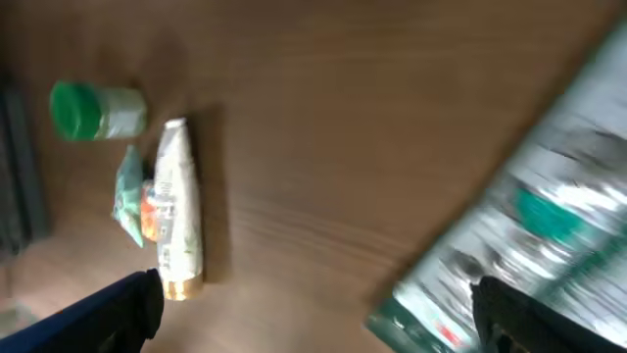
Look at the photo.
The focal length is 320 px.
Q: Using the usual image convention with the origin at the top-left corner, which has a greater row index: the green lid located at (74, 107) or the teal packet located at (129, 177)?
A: The teal packet.
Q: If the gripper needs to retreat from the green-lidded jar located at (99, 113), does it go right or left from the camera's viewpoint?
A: Right.
